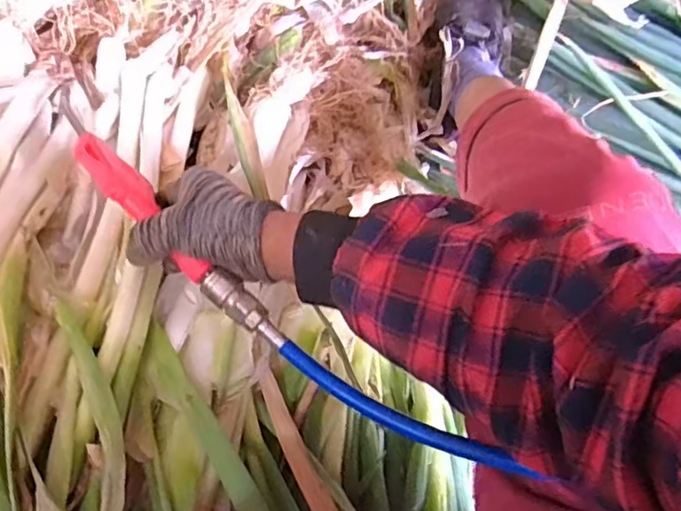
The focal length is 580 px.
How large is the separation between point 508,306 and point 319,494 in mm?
294

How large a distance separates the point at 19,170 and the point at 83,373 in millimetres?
175

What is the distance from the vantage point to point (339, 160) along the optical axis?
0.687 m

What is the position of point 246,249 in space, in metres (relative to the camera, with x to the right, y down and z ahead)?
(-0.062, -0.003, 0.374)

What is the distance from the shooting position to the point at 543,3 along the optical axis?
2.424 ft

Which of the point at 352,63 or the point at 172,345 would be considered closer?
the point at 172,345

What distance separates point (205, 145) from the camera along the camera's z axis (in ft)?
1.862

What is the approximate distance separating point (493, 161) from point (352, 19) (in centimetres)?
41.2

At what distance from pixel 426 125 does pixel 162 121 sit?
36.0cm

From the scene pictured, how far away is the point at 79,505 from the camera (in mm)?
361

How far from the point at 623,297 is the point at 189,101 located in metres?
0.425

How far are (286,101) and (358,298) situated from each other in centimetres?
25.9

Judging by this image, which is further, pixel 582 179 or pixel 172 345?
pixel 172 345

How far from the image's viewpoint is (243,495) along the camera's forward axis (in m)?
0.444

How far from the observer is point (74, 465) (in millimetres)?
366

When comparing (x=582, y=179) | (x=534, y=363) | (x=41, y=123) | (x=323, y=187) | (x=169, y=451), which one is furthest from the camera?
(x=323, y=187)

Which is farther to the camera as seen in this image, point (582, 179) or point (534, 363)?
point (582, 179)

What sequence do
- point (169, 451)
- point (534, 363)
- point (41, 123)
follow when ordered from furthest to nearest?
point (41, 123)
point (169, 451)
point (534, 363)

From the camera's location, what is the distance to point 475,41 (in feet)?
2.388

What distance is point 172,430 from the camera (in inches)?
17.39

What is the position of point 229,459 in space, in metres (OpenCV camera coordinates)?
(-0.089, 0.164, 0.449)

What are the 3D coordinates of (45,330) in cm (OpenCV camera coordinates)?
(-22.1, 5.6, 42.1)

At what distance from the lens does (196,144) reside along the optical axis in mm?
577
